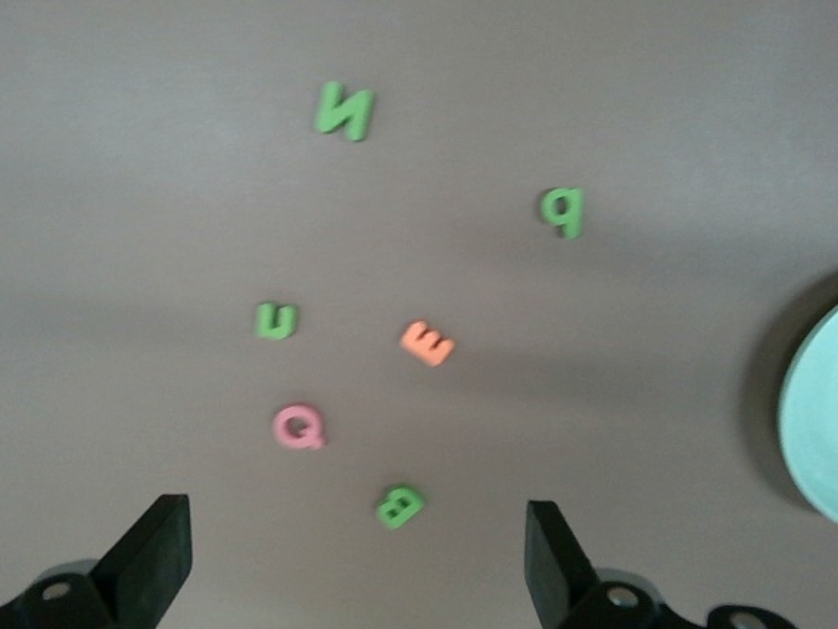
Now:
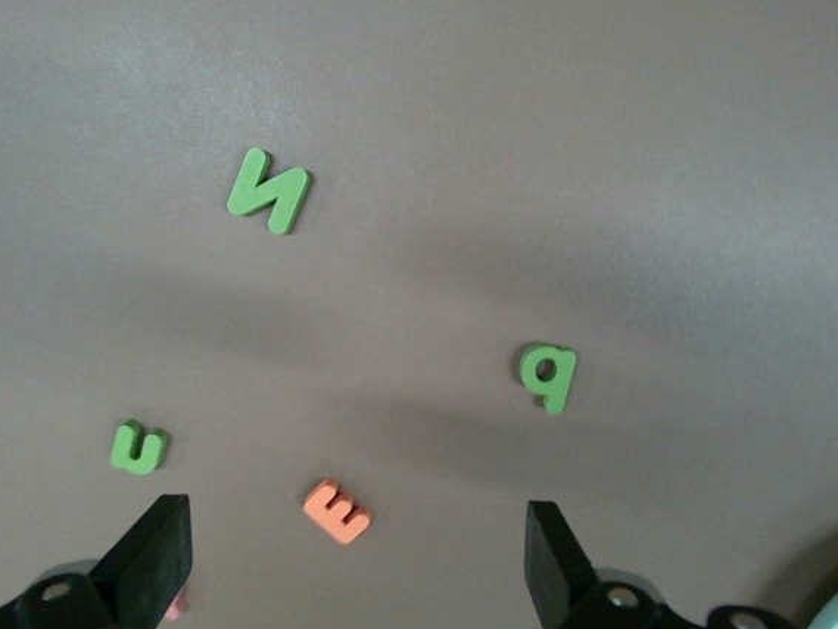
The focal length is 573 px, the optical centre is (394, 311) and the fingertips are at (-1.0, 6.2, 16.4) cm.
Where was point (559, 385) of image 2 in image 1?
[573, 215]
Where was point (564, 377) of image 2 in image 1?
[576, 208]
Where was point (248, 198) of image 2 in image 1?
[329, 118]
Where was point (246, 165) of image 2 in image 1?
[325, 95]
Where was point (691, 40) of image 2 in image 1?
out of view
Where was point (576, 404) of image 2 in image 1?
[588, 228]
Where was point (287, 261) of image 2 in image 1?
[365, 159]
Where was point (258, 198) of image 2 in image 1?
[337, 117]
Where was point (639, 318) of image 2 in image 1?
[623, 154]
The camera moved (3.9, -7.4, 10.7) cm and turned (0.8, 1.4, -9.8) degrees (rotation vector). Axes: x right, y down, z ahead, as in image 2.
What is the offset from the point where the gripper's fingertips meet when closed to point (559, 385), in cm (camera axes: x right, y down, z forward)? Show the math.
Same point in image 1: (573, 215)
Lens distortion: small
Without the rotation = (573, 215) rotated by (-0.8, -1.4, 9.8) degrees = (570, 254)
Disparity in y = 254 − 385 = -131 px
Pixels from centre = 254 − 311 = -57 px
Depth = (focal length × move down − pixels from centre × move ahead) / disparity = (573 × (-7.4) − (-57) × 10.7) / (-131) = (-4240.2 − (-609.9)) / (-131) = -3630.3 / (-131) = 27.7 cm
Right of the camera = (x − centre x) × depth / focal length = (559 − 394) × 27.7 / 573 = 8.0 cm
Down from the camera = (y − centre y) × depth / focal length = (385 − 311) × 27.7 / 573 = 3.6 cm
From the fingertips = (right, down, depth) − fingertips = (8.0, 3.6, 27.7) − (-1.0, 6.2, 16.4) = (9.0, -2.6, 11.3) cm
If I closed now, would that point be between the fingertips? no
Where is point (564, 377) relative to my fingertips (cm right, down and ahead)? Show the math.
Same point in image 1: (576, 208)
Lens distortion: small
Without the rotation = (576, 208) rotated by (-0.8, -1.4, 9.8) degrees = (574, 248)
Disparity in y = 248 − 377 = -129 px
Pixels from centre = 248 − 311 = -63 px
Depth = (focal length × move down − pixels from centre × move ahead) / disparity = (573 × (-7.4) − (-63) × 10.7) / (-129) = (-4240.2 − (-674.1)) / (-129) = -3566.1 / (-129) = 27.6 cm
Right of the camera = (x − centre x) × depth / focal length = (564 − 394) × 27.6 / 573 = 8.2 cm
Down from the camera = (y − centre y) × depth / focal length = (377 − 311) × 27.6 / 573 = 3.2 cm
From the fingertips = (right, down, depth) − fingertips = (8.2, 3.2, 27.6) − (-1.0, 6.2, 16.4) = (9.2, -3.0, 11.2) cm
If I closed now, would that point be between the fingertips? no
